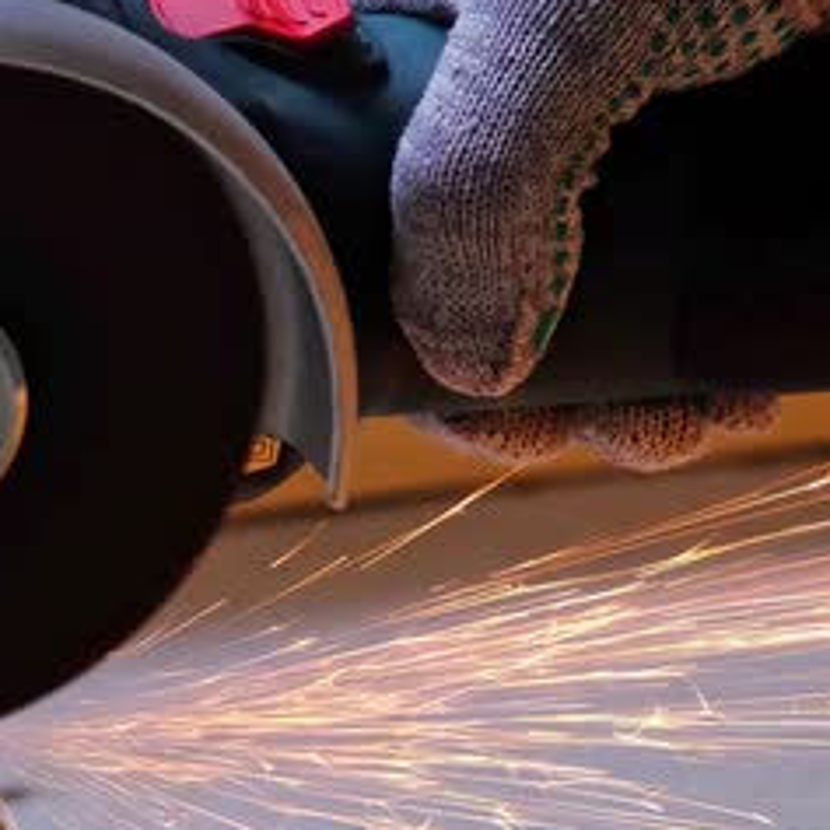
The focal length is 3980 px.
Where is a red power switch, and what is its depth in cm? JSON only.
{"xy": [253, 8], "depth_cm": 61.6}
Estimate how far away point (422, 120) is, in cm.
60.3
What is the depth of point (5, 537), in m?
0.616
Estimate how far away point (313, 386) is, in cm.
61.7
